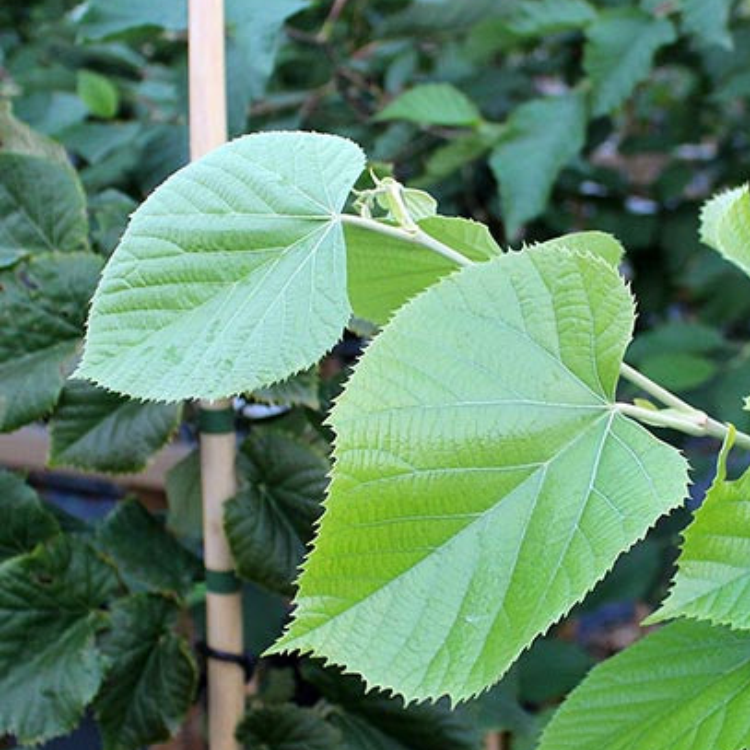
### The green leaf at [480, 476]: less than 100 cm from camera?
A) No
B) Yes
B)

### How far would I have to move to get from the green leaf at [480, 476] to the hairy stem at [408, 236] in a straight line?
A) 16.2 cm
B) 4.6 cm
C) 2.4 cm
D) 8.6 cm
D)

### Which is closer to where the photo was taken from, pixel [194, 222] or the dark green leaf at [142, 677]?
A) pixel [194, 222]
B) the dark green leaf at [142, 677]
A)

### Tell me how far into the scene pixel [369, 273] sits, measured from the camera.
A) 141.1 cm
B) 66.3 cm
B)

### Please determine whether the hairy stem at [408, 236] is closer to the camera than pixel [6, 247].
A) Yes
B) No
A)

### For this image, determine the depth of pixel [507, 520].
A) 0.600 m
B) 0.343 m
A)

